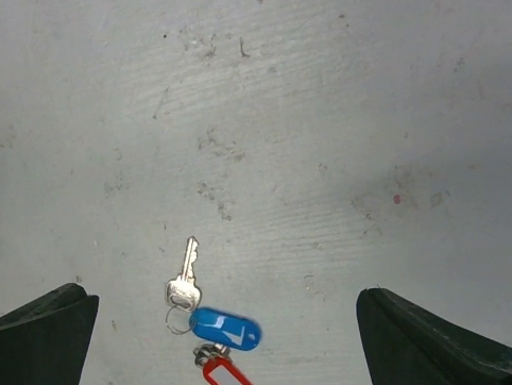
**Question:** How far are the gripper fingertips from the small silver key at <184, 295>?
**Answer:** 6.5 inches.

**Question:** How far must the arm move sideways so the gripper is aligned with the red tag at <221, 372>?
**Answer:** Left by 0.2 inches.

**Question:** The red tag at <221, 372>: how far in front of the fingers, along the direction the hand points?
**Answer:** 1.9 inches.

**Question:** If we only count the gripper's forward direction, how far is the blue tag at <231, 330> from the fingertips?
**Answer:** 2.5 inches.

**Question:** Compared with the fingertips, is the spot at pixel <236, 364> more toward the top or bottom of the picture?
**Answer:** Bottom.

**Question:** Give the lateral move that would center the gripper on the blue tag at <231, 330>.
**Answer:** Right by 0.1 inches.

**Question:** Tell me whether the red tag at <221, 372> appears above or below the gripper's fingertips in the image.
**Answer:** Below.

